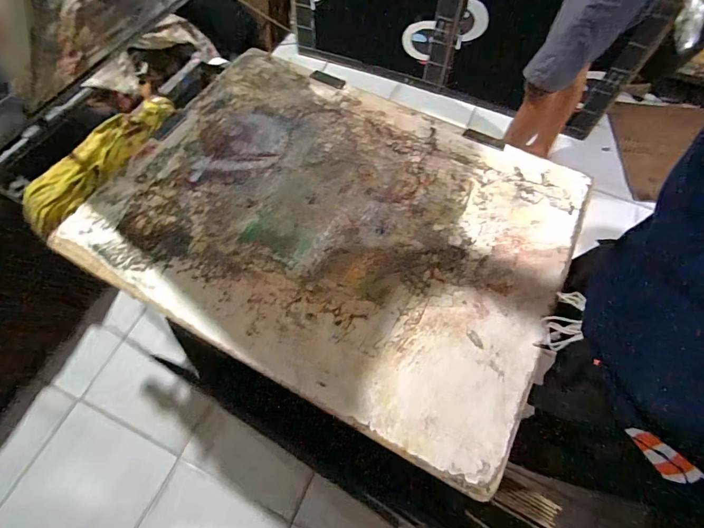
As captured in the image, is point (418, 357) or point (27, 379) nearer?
point (418, 357)

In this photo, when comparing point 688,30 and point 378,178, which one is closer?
point 378,178

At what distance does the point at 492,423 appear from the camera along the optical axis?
51.2 cm

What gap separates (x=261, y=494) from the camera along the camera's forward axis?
1130 millimetres

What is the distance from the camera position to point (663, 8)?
119.9 cm

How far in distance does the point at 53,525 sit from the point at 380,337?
1263mm

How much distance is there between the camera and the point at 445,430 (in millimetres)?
504

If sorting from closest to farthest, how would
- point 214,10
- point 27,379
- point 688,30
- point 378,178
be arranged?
point 378,178
point 27,379
point 688,30
point 214,10

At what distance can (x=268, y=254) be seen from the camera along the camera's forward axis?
0.63 meters

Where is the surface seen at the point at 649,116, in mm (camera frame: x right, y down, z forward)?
(1419, -701, 1765)

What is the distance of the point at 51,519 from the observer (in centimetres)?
111.0

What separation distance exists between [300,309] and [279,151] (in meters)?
0.33

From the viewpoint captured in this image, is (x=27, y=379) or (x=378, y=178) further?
(x=27, y=379)

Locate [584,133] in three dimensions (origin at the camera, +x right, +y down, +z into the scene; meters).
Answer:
(1.085, -0.610, 1.727)

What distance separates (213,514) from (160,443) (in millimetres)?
267

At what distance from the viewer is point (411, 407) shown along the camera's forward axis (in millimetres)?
517

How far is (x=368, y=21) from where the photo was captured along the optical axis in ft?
5.71

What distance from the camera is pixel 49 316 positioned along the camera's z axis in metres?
1.19

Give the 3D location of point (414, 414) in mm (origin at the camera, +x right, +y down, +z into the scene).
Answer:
(86, 208, 514)

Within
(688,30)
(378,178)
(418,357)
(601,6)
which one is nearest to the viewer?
(418,357)

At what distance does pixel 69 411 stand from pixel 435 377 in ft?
4.31

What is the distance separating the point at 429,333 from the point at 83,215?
2.071 ft

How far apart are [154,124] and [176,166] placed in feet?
0.42
